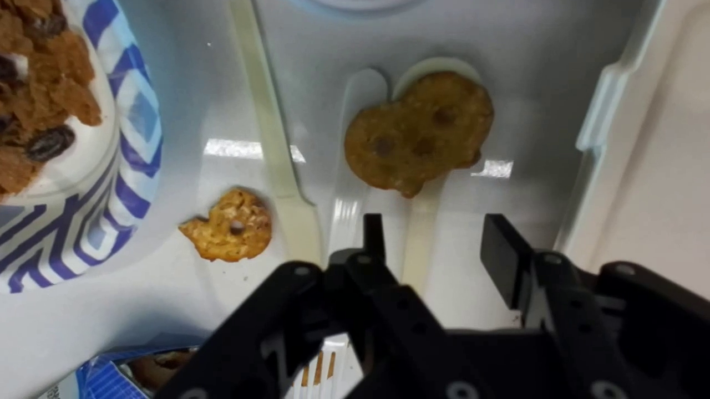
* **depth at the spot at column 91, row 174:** 0.17 meters.
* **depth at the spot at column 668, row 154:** 0.18 meters.
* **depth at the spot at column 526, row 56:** 0.16 meters.
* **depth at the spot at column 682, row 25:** 0.16 meters.
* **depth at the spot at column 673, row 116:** 0.17 meters.
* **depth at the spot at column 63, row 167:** 0.17 meters.
